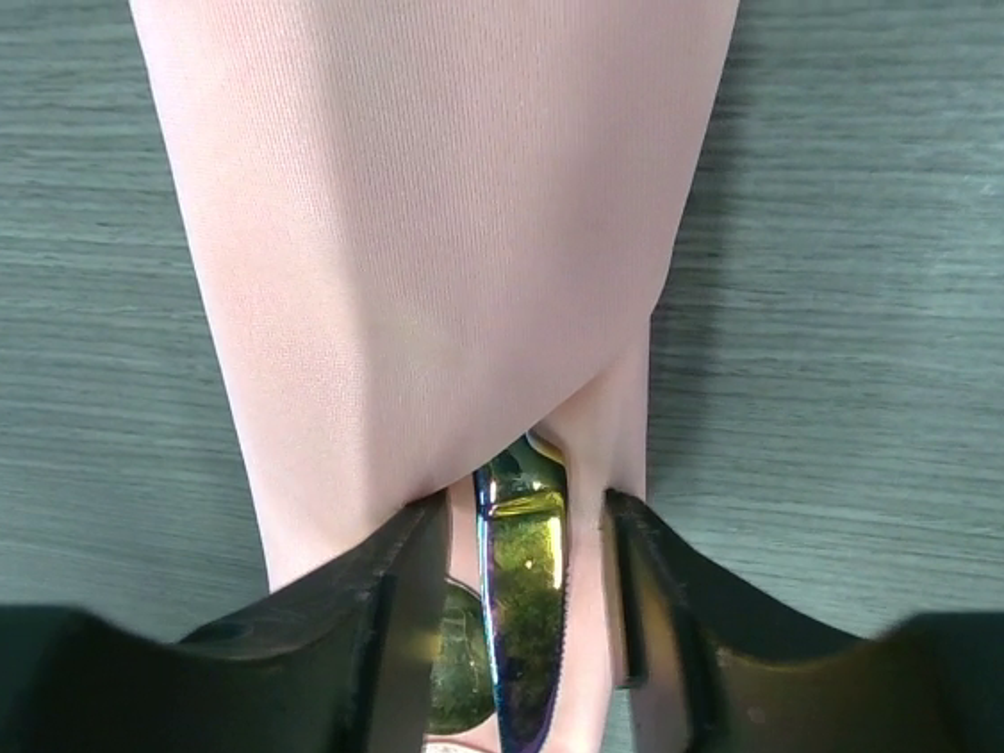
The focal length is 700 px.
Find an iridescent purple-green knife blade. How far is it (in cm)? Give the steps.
Location: (523, 486)
Endpoints: (483, 611), (563, 608)
Size in pixels = sqrt((563 - 483)**2 + (611 - 608)**2) = 80 px
Actual size ~ 1.7 cm
Distance = focal length * actual size / size in pixels = 700 * 1.7 / 80 = 14.9 cm
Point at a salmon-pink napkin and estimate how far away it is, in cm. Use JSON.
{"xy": [432, 191], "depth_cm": 11.2}
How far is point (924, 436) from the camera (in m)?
0.128
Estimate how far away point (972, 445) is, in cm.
12.7
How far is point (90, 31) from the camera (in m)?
0.119
